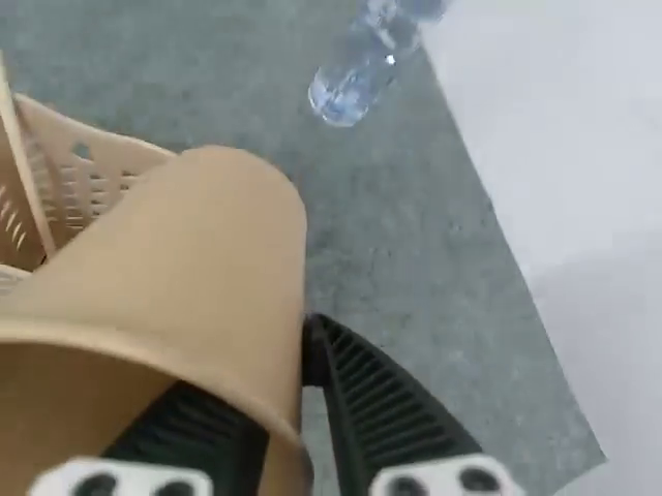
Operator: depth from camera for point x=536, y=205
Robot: Close to 51.9 centimetres.
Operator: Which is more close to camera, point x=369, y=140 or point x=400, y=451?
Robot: Going with point x=400, y=451.
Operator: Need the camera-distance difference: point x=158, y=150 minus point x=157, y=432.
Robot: Point x=158, y=150 sits 14.5 centimetres further back.
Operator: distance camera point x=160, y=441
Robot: Roughly 8.4 centimetres from the viewpoint.
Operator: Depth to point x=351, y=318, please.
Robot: 40.8 centimetres or so.
